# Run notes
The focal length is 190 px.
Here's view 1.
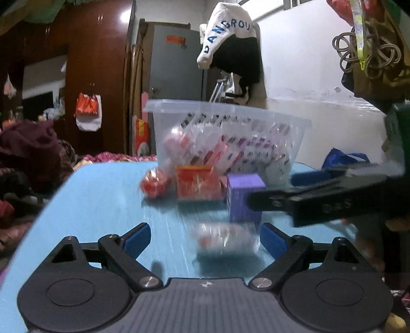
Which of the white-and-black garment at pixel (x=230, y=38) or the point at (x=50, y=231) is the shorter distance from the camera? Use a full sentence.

The nearer to the camera, of the white-and-black garment at pixel (x=230, y=38) and the point at (x=50, y=231), is the point at (x=50, y=231).

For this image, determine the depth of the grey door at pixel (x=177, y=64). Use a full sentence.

In this image, the depth of the grey door at pixel (x=177, y=64) is roughly 230.4 cm.

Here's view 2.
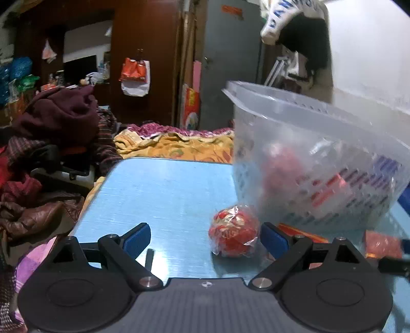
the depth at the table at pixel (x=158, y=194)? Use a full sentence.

Along the camera's viewing axis, the table at pixel (x=158, y=194) is 21.9 cm out.

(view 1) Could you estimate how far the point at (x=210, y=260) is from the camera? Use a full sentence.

From the lens, the point at (x=210, y=260) is about 16.1 cm away.

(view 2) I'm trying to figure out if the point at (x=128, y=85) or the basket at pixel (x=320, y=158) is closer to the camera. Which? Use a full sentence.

Between the point at (x=128, y=85) and the basket at pixel (x=320, y=158), the one that comes first in depth is the basket at pixel (x=320, y=158).

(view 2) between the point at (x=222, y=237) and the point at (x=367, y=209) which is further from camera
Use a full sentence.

Given the point at (x=222, y=237) and the point at (x=367, y=209), the farther one from the lens is the point at (x=367, y=209).

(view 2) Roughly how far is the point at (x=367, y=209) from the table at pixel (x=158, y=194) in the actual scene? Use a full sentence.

The vector from the point at (x=367, y=209) to the table at pixel (x=158, y=194) has a length of 26.3 cm.

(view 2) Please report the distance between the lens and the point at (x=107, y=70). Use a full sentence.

The photo places the point at (x=107, y=70) at a depth of 191.9 cm.

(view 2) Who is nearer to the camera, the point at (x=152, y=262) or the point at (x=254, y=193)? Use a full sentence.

Of the point at (x=152, y=262) and the point at (x=254, y=193), the one in front from the camera's view is the point at (x=152, y=262).

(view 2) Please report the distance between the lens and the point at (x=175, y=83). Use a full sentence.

The point at (x=175, y=83) has a depth from the camera of 204.9 cm.

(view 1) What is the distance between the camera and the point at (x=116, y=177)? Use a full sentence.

Looking through the camera, the point at (x=116, y=177) is about 30.2 cm away.

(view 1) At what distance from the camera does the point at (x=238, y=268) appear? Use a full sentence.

The distance between the lens and the point at (x=238, y=268) is 15.2 cm.

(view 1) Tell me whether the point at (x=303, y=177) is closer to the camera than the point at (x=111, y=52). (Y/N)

Y

